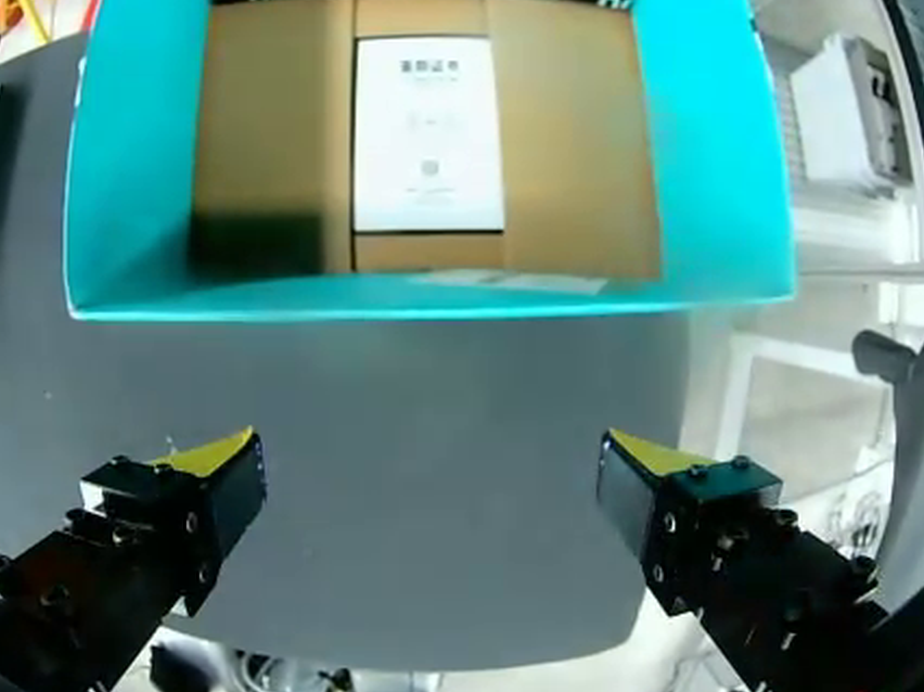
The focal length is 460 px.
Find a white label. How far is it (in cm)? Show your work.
Position in the image: (428, 135)
Endpoints: (356, 135), (499, 135)
Size in pixels = 499 − 356 = 143 px
True size ≈ 11.2 cm
Distance from the camera = focal length × true size / size in pixels = 460 × 11.2 / 143 = 36.0 cm
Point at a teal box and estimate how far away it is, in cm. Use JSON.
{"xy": [131, 94], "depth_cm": 23.7}
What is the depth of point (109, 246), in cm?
22.7
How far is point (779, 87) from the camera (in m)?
1.00
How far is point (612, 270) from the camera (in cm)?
34.5
